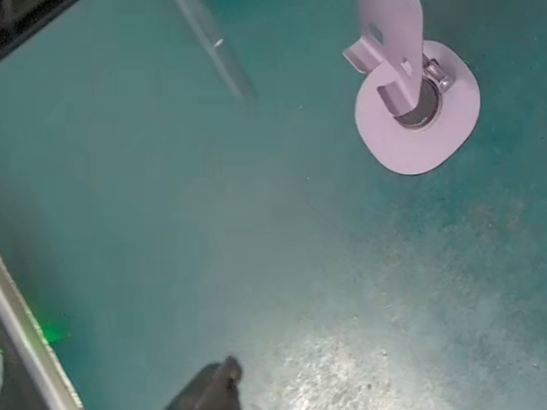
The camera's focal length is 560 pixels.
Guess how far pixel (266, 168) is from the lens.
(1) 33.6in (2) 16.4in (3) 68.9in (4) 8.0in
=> (2) 16.4in
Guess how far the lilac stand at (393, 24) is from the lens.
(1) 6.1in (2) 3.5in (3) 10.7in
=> (3) 10.7in
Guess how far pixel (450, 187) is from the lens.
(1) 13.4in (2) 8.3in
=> (1) 13.4in
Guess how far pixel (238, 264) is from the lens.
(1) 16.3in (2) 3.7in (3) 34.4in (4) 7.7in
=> (1) 16.3in
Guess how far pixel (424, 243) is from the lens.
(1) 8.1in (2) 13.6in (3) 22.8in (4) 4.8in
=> (2) 13.6in
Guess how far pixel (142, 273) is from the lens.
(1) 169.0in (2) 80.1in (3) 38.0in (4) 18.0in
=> (4) 18.0in
